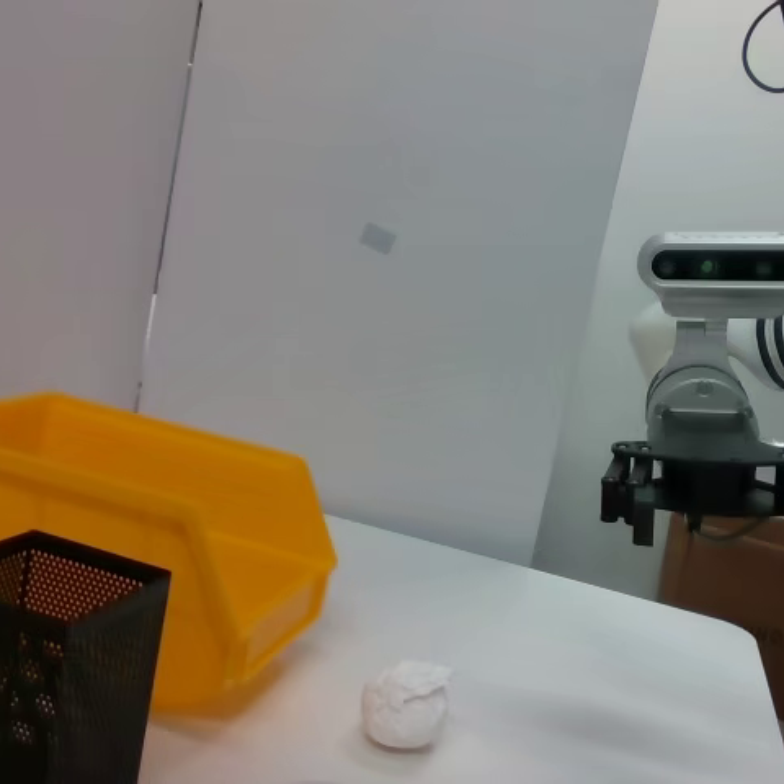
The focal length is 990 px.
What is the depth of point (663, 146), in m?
2.708
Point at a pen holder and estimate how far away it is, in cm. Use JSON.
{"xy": [49, 668], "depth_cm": 36.4}
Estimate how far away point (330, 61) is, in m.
0.876
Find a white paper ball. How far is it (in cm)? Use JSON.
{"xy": [405, 706], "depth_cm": 52.6}
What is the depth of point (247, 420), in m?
0.932
